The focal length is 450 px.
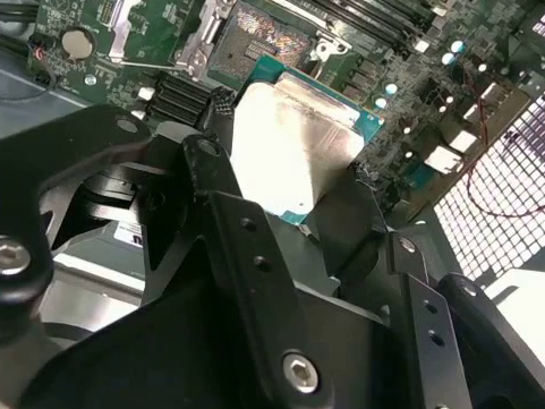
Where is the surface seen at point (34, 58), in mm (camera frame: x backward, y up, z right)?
(-300, 102, -166)

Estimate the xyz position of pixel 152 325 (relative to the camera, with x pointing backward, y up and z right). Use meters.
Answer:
(-0.068, -0.018, -0.018)

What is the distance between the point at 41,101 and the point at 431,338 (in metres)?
0.299

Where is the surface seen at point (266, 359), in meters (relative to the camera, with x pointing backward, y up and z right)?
(-0.063, -0.021, -0.001)

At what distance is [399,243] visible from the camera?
0.396 feet

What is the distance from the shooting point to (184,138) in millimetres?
113

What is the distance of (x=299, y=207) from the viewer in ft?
0.523

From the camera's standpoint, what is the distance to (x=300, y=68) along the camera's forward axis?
1.003ft

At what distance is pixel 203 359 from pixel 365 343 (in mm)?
32

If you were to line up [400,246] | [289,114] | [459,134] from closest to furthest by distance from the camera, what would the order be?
[400,246]
[289,114]
[459,134]

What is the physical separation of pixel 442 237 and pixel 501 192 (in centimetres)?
5.3

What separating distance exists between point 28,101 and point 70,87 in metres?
0.033

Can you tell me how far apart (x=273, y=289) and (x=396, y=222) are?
0.306m

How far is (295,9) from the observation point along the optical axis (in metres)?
0.282

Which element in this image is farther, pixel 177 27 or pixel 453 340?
pixel 177 27

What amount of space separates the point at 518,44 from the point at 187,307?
31.3 centimetres

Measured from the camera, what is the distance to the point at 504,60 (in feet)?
1.001

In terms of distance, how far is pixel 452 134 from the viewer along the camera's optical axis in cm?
31.7

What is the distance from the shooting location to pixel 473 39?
0.297m

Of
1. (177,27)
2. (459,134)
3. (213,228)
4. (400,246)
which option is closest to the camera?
(213,228)

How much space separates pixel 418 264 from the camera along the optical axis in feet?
0.385

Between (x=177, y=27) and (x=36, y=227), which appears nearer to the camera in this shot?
(x=36, y=227)

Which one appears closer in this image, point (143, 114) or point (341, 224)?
point (341, 224)
